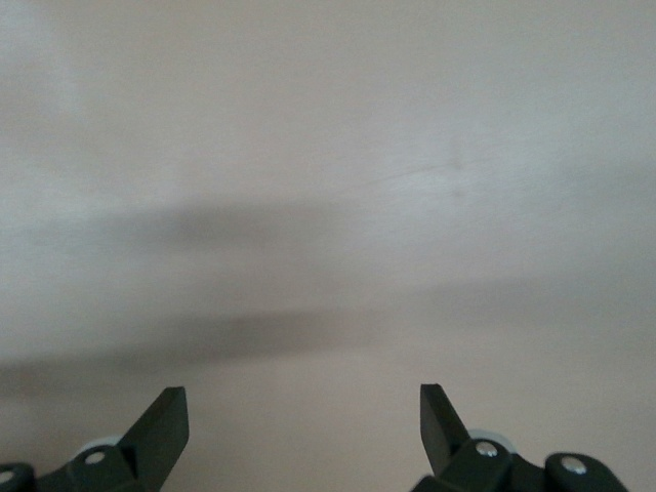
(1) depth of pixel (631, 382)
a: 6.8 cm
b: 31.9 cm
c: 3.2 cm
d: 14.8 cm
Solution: b
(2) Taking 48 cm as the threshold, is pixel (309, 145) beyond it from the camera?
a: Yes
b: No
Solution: b
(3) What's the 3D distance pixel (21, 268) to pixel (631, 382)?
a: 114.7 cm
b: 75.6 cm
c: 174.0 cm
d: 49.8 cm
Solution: d
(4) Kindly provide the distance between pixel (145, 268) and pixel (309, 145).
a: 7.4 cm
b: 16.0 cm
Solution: b
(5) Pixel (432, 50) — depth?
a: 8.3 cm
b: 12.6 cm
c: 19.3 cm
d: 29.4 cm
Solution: d
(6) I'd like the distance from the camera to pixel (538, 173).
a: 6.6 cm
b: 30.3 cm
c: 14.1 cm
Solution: b
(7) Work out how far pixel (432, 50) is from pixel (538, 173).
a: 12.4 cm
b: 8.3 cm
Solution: a
